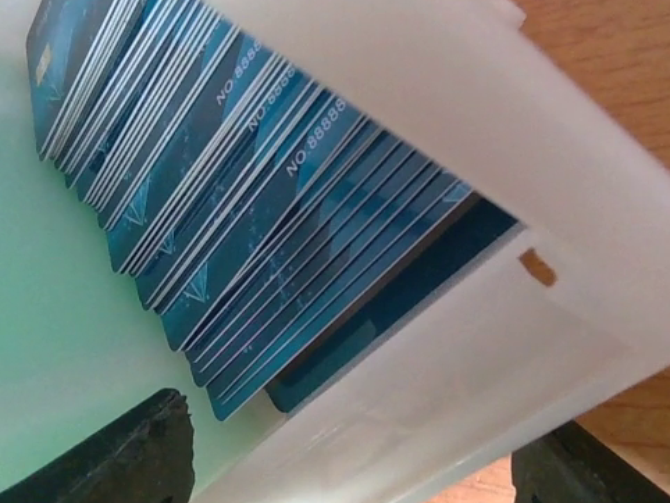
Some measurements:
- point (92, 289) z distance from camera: 5.3 inches
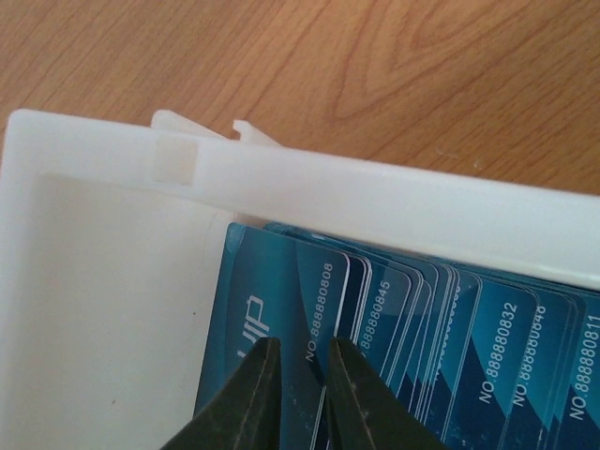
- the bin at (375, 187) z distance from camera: 1.8 inches
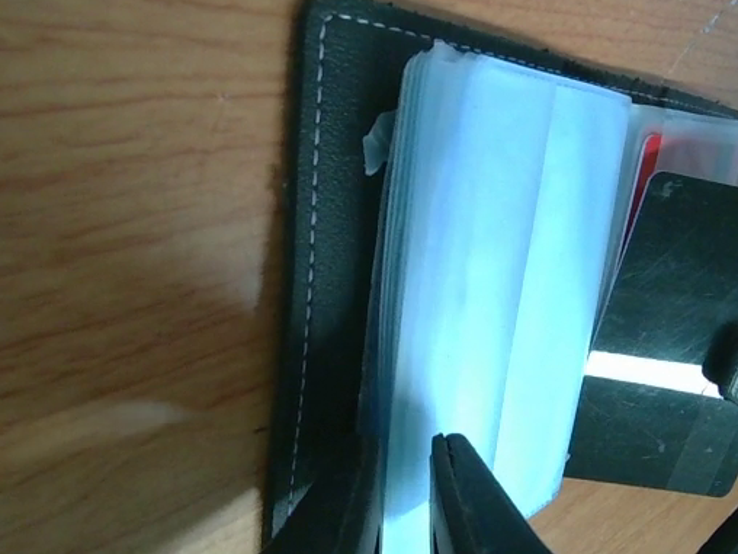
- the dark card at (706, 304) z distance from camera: 5.3 inches
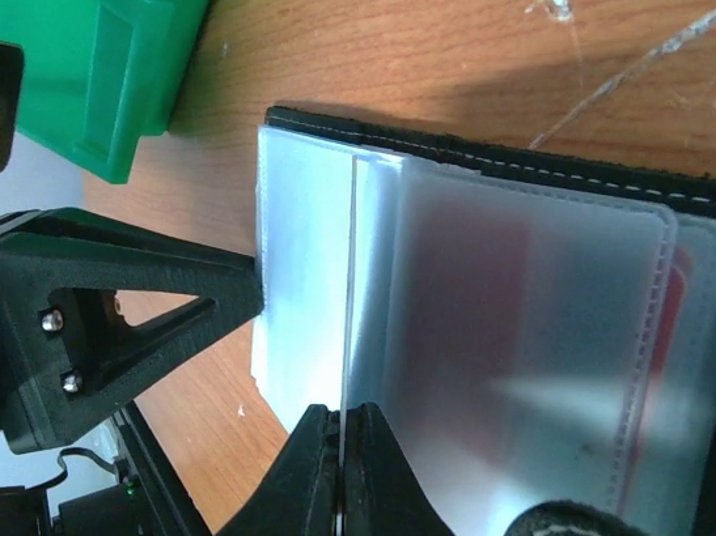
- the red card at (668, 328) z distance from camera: 2.9 inches
